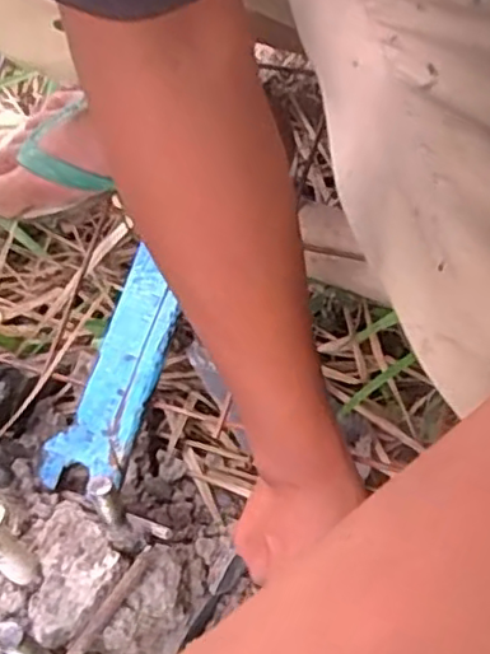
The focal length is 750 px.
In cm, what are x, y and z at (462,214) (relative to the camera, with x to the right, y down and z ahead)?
(8.8, -4.3, 29.6)

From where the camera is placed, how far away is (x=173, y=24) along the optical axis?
334 mm

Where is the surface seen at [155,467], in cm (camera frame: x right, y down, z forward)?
(-7.1, 11.9, 61.4)

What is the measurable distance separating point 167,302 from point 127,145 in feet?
0.71

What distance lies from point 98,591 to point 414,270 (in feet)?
0.97

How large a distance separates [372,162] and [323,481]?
185 millimetres

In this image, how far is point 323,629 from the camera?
96 millimetres

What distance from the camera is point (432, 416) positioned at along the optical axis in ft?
1.93

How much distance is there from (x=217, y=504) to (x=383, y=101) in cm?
35.9

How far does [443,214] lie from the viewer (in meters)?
0.31

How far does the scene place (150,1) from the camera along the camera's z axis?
0.31 m

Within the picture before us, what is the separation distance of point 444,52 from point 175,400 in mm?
407

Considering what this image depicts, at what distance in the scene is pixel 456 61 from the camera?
13.01 inches

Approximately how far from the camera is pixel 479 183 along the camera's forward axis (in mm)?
289

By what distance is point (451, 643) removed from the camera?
3.55 inches

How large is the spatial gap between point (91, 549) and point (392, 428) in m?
0.26

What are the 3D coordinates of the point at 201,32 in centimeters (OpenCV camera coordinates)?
(-1.6, -12.3, 34.2)

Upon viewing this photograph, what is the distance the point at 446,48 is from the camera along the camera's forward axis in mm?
336
